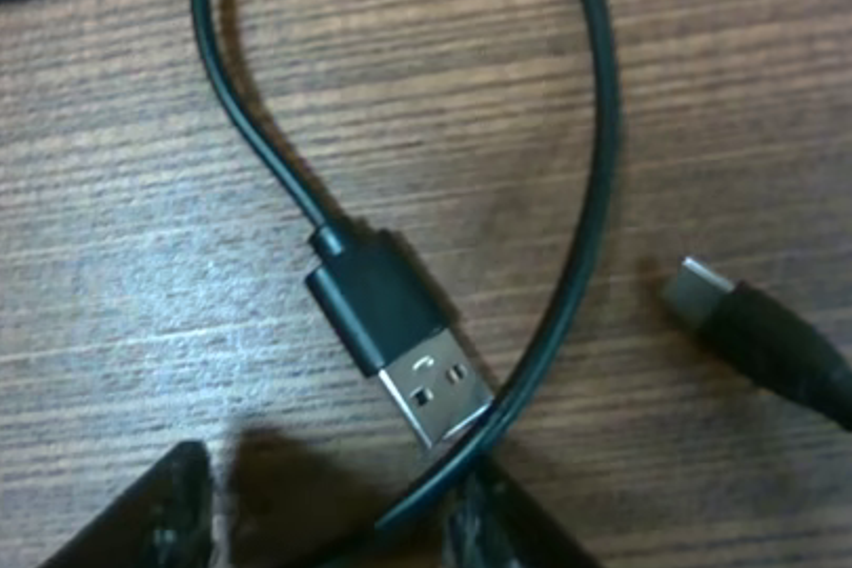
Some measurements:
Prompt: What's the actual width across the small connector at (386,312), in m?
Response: 0.015

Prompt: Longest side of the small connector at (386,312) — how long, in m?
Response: 0.035

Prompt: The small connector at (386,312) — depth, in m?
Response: 0.097

